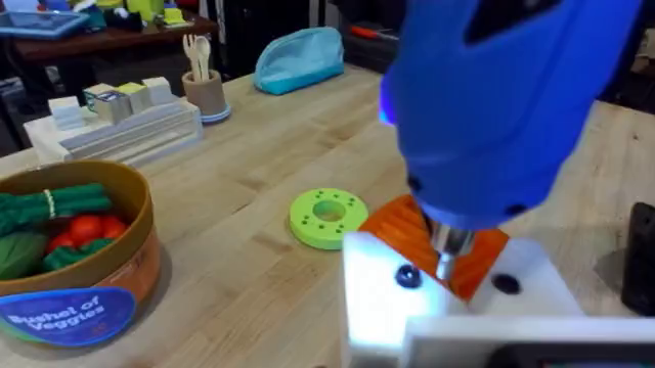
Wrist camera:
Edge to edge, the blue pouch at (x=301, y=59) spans 10 centimetres.
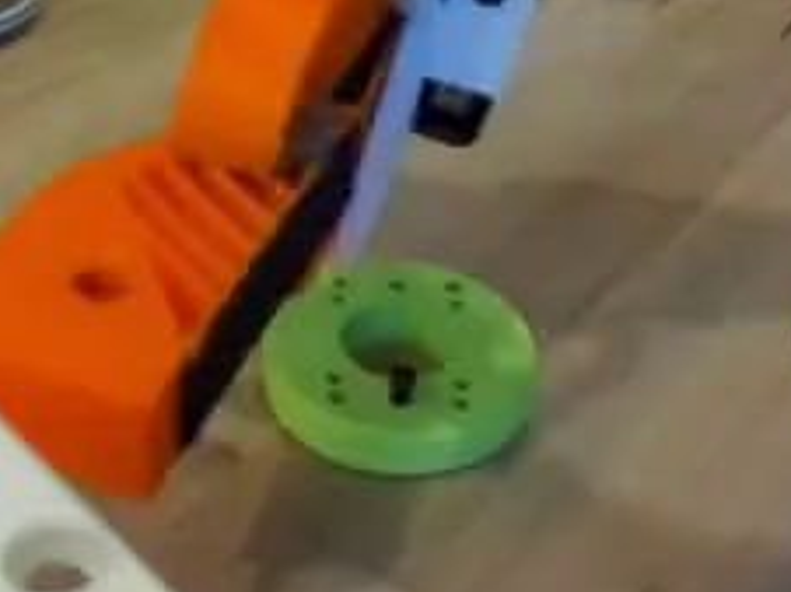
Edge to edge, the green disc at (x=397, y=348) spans 9 centimetres.
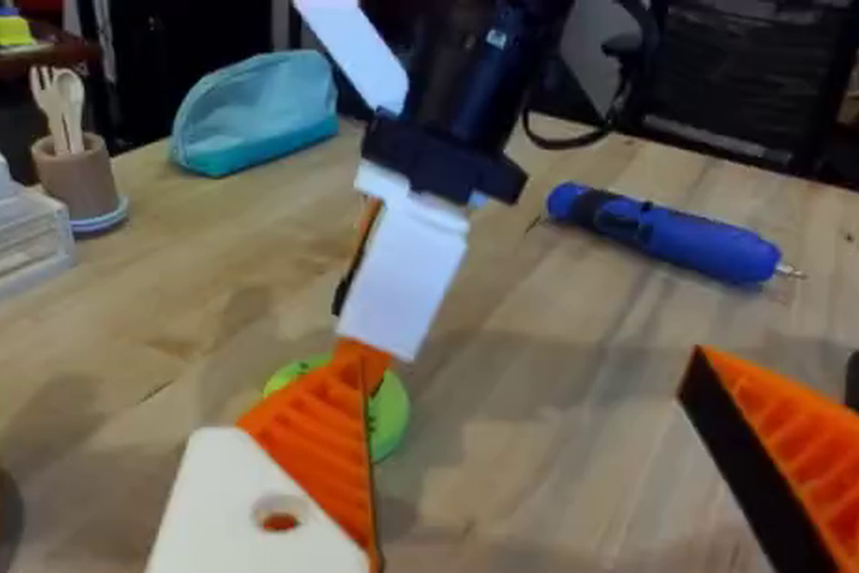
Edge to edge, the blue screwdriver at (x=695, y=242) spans 4 centimetres.
